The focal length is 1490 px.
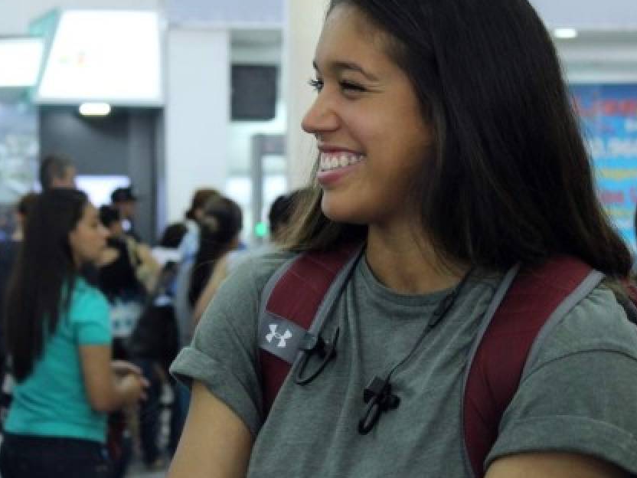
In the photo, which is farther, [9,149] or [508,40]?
[9,149]

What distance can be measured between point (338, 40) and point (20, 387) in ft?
9.80

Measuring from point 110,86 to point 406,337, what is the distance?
35.3 ft

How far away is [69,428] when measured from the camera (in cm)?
433

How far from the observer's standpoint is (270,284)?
168 cm

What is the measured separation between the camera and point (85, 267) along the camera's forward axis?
5.09m

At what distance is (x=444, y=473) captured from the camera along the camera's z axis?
1482mm

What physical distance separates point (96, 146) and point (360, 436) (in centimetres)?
1159

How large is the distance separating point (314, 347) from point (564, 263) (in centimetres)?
28

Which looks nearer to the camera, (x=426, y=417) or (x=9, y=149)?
(x=426, y=417)

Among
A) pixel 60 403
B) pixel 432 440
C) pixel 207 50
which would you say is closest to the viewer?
pixel 432 440

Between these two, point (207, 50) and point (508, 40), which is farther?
point (207, 50)

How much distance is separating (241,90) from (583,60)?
10.7ft

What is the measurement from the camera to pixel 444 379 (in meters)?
1.51

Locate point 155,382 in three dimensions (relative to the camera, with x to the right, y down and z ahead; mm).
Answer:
(-984, 869, 9052)

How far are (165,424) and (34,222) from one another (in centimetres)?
688

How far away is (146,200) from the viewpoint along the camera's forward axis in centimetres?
1302

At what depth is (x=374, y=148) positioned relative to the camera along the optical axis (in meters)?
1.60

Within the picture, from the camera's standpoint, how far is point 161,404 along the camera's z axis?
9.67 m

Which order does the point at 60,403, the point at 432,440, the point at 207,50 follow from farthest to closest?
the point at 207,50 > the point at 60,403 > the point at 432,440

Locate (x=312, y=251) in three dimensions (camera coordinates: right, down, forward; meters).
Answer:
(-0.01, 0.01, 1.75)

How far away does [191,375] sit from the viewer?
1646 millimetres

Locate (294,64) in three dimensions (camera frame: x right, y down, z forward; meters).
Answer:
(-0.08, -0.60, 5.14)
